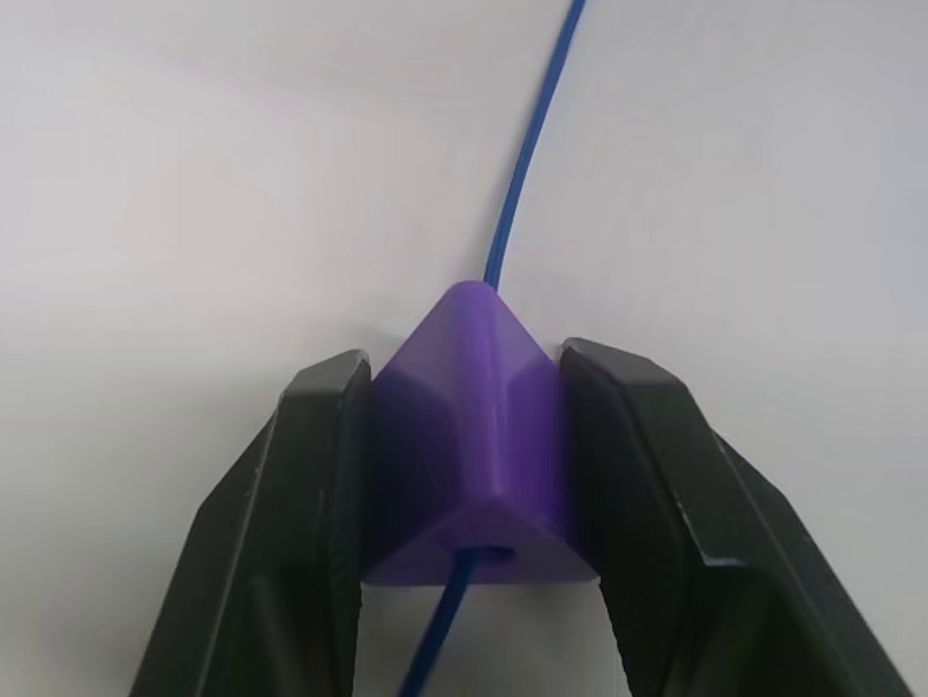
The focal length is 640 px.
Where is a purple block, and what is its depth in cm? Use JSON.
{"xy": [473, 444], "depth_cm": 7.0}
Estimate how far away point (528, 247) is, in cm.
11.5
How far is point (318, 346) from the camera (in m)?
0.111
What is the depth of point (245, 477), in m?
0.067
